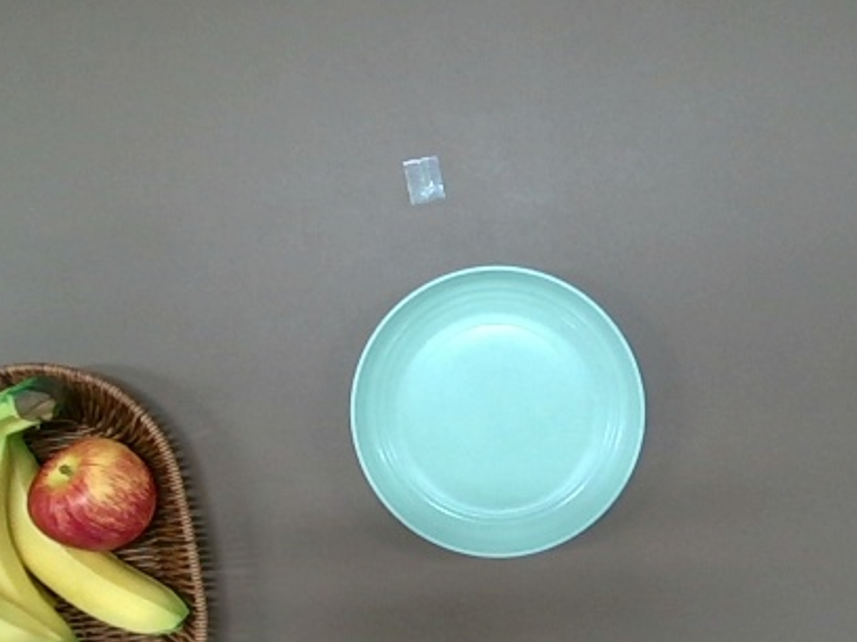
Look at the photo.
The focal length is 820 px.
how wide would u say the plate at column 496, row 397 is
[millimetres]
About 197 mm.
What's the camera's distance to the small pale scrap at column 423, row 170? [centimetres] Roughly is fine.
About 56 cm.
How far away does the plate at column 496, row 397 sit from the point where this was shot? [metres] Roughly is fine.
About 0.57 m.
